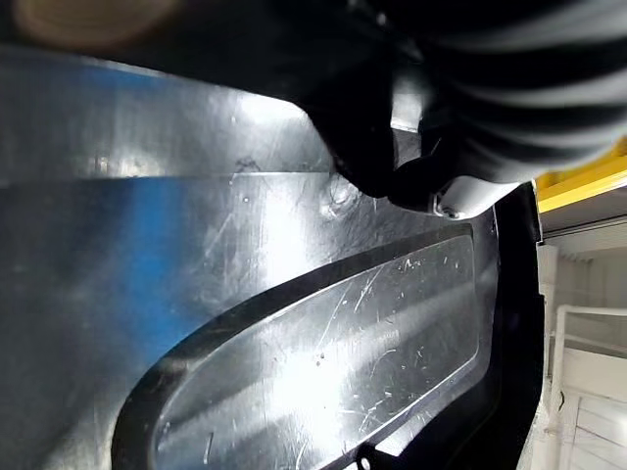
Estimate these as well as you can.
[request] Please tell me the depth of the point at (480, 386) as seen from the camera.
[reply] 208 millimetres
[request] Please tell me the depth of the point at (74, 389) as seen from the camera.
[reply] 74 millimetres
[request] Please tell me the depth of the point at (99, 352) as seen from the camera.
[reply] 75 millimetres
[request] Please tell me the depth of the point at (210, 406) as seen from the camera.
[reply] 91 millimetres
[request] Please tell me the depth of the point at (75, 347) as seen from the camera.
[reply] 73 millimetres
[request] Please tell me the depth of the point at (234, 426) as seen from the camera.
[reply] 98 millimetres
